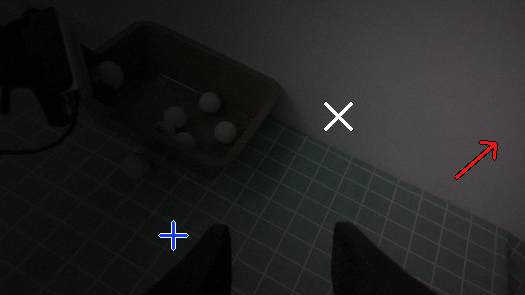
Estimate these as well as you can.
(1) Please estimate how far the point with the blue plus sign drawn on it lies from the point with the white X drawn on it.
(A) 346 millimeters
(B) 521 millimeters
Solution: (A) 346 millimeters
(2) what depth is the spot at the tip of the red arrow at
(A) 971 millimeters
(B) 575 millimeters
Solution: (B) 575 millimeters
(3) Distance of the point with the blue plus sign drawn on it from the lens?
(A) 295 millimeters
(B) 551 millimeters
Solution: (B) 551 millimeters
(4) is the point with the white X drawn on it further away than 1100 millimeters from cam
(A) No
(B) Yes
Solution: (A) No
